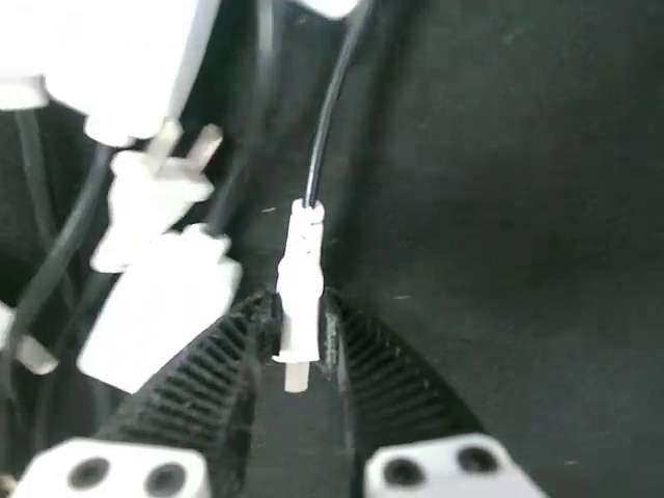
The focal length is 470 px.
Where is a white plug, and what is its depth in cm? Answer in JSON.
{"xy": [301, 282], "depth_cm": 12.2}
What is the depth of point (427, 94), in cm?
12.3
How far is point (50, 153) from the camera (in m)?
0.134
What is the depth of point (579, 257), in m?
0.140
